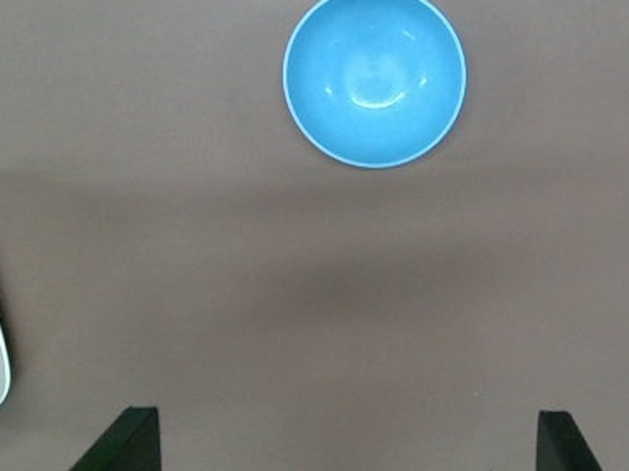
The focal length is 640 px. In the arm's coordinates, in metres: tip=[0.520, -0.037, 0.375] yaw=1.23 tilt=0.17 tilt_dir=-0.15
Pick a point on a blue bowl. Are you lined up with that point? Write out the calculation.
Blue bowl: at (374, 56)
Going straight down, the gripper lands at: (363, 154)
Offset right in the picture ~ 0.010 m
Offset up in the picture ~ 0.073 m
Picture right, in the arm's axes = (cos(yaw), sin(yaw)) = (cos(1.23), sin(1.23)) = (0.334, 0.942)
Picture up, in the arm's axes = (-sin(yaw), cos(yaw)) = (-0.942, 0.334)
Move = offset right * picture right + offset up * picture up = 0.010 * (0.334, 0.942) + 0.073 * (-0.942, 0.334) = (-0.065, 0.034) m
Goal = tip + move = (0.520, -0.037) + (-0.065, 0.034) = (0.455, -0.003) m
Distance to move = sqrt((-0.065)**2 + 0.034**2) = 0.073 m
Lined up (within 0.02 m)? 0.073 >= 0.02, so no
